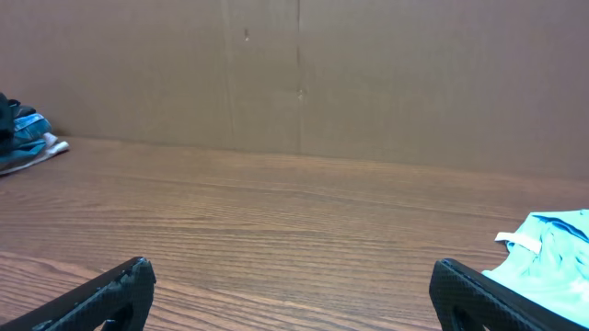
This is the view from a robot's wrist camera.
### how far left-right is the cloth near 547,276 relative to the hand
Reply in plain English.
Taken left-right from the claw, the cloth near 547,276 is located 28.3 cm to the right.

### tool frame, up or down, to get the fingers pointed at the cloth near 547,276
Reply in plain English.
For pointing at the cloth near 547,276, the required vertical shift in the gripper's own frame is down.

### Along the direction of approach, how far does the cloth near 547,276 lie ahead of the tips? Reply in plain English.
Along the gripper's pointing direction, the cloth near 547,276 lies ahead of the fingertips by 17.8 cm.

